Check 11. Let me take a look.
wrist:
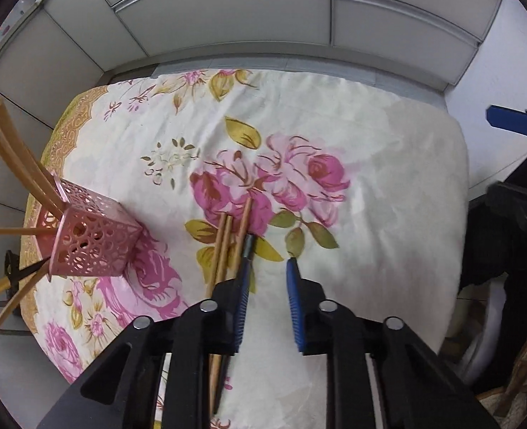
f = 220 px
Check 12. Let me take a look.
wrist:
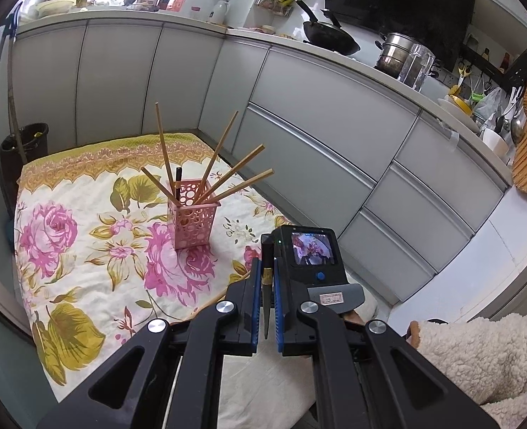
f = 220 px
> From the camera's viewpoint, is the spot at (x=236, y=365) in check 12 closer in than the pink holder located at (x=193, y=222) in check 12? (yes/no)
Yes.
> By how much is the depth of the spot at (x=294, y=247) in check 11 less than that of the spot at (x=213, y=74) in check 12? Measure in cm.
94.1 centimeters.
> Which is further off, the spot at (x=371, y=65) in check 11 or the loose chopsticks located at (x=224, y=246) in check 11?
The spot at (x=371, y=65) in check 11.
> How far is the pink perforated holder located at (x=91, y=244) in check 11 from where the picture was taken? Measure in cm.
15.3 centimeters.
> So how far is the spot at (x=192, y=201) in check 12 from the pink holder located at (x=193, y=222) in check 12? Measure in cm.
6.1 centimeters.
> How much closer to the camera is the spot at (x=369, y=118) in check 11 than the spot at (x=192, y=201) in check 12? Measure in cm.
20.7 centimeters.
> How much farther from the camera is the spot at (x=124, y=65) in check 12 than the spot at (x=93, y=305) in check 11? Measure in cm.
50.3 centimeters.
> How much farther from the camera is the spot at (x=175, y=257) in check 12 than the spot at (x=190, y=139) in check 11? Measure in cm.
13.3 centimeters.
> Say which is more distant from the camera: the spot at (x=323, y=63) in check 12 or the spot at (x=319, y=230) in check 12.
The spot at (x=323, y=63) in check 12.
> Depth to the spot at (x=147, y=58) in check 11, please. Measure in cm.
69.2 centimeters.
